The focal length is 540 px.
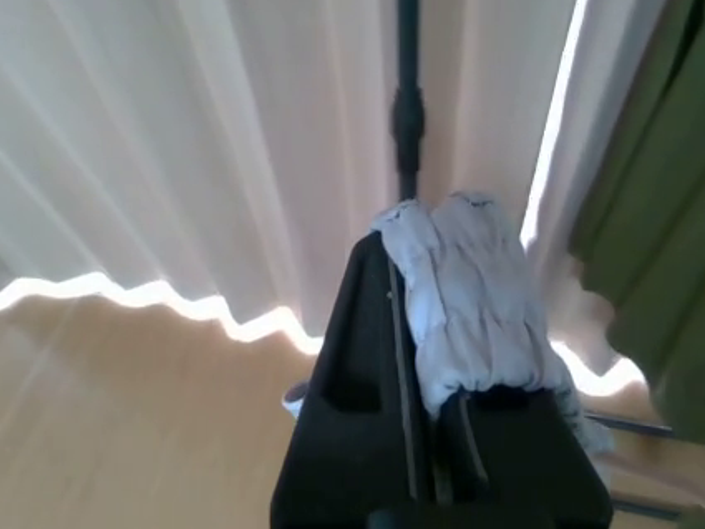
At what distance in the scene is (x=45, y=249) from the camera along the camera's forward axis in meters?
1.330

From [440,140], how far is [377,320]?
0.740 meters

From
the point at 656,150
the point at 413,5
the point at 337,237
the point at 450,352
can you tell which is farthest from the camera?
the point at 337,237

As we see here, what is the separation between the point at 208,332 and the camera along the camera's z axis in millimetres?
1398

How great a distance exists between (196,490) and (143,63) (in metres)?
0.871

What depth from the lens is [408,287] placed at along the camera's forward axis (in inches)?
3.56

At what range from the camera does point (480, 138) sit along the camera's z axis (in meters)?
0.757

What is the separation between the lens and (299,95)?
76.2 cm

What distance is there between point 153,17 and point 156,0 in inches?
0.98

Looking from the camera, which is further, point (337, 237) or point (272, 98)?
point (337, 237)

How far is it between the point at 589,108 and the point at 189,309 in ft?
3.587

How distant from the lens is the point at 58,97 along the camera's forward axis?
0.880 m

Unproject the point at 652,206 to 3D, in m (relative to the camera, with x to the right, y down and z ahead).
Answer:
(0.348, -0.068, 0.619)

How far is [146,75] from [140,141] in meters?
0.130

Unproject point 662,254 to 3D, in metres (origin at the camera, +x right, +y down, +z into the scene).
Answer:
(0.360, -0.012, 0.618)

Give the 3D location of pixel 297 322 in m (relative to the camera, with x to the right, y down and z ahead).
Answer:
(-0.136, 0.142, 1.341)

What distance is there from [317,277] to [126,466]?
0.620 meters

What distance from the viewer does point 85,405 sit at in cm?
132.3

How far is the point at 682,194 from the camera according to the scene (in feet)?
1.864

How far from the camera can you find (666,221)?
0.603 metres

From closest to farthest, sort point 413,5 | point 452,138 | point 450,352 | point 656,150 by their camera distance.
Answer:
point 450,352 < point 413,5 < point 656,150 < point 452,138

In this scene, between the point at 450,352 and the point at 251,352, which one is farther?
the point at 251,352
